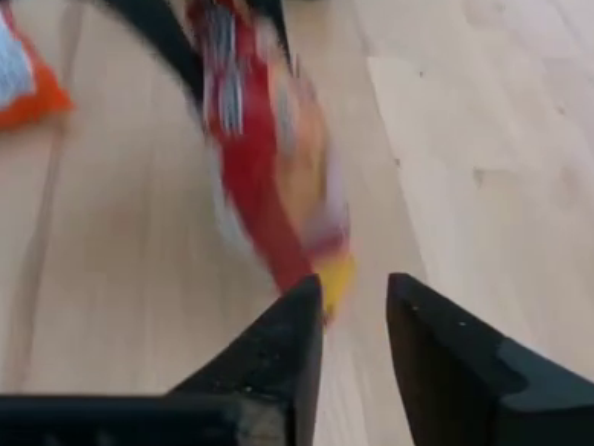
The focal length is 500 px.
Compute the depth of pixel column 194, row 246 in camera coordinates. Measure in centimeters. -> 24.2 centimeters.
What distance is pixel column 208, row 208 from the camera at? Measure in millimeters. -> 254 millimeters.
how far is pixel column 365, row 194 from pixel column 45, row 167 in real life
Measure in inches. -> 6.7 inches.
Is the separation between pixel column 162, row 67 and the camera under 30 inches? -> Yep.
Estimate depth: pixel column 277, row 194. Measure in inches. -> 5.6 inches.
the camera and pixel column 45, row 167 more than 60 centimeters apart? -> Nope.
